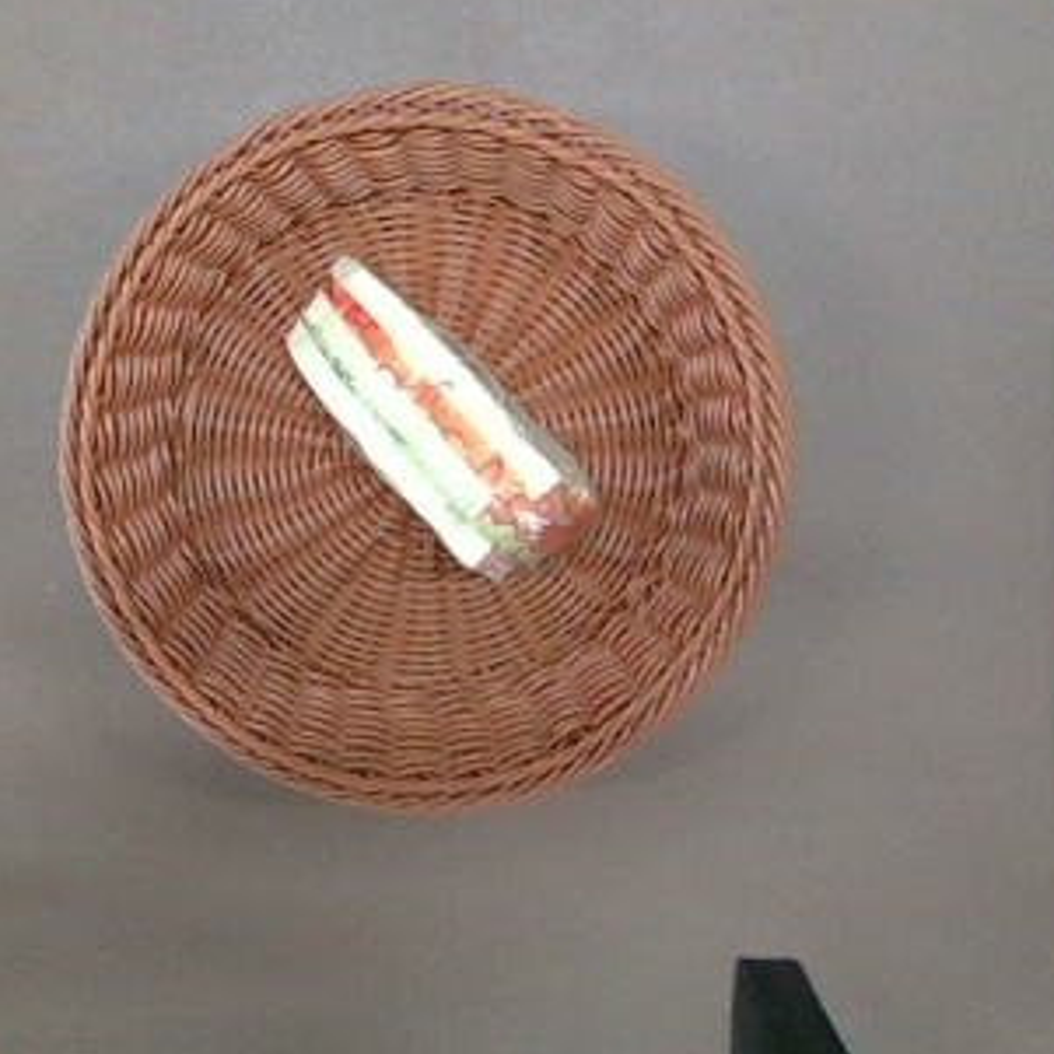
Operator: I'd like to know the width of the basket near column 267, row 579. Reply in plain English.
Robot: Looks like 289 mm.
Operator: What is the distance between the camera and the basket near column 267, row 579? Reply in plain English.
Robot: Roughly 597 mm.
